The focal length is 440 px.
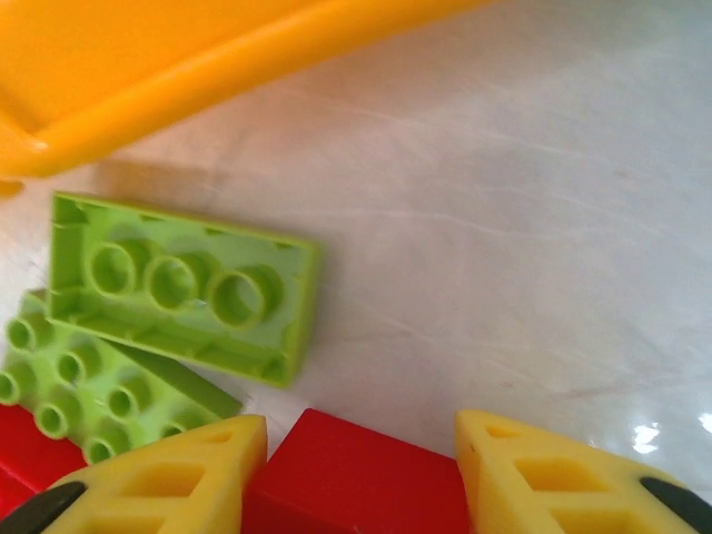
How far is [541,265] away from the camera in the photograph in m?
0.089

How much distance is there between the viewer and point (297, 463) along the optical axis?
0.083 m

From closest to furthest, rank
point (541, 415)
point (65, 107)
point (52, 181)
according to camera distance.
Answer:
point (65, 107)
point (541, 415)
point (52, 181)

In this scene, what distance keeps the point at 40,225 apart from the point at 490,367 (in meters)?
0.123

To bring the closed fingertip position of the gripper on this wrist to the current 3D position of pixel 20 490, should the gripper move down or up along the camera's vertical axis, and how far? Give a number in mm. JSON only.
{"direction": "down", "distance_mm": 18}

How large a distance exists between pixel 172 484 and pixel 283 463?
2.0cm

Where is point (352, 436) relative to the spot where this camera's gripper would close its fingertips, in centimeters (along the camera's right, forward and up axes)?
(-0.1, 0.5, -0.3)

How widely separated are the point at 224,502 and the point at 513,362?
0.063m

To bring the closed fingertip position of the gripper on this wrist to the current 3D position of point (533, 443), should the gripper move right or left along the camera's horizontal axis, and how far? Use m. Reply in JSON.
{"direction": "right", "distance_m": 0.029}

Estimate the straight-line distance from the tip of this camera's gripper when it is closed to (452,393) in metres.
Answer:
0.023

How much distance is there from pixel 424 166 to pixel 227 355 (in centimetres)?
6.1

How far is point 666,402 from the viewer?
0.086 m

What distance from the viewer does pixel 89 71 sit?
0.065 metres

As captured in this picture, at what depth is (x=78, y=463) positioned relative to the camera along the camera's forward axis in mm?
110

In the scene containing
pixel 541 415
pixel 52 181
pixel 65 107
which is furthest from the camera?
pixel 52 181

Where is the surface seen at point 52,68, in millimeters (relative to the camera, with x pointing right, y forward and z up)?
(-44, 64, 30)

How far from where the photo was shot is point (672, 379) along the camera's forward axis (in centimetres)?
8.5

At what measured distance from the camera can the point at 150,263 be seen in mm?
104

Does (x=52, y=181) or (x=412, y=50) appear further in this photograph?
(x=52, y=181)

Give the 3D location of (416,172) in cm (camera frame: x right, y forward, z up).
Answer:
(1.4, 9.2, 2.0)

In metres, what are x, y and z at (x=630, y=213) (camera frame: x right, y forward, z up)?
(0.054, 0.083, 0.011)

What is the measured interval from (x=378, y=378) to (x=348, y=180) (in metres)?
0.045

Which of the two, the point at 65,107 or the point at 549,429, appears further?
the point at 549,429

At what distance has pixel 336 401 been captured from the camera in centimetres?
10.4

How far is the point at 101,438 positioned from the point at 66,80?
0.273ft

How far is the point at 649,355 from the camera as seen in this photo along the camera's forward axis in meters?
0.086
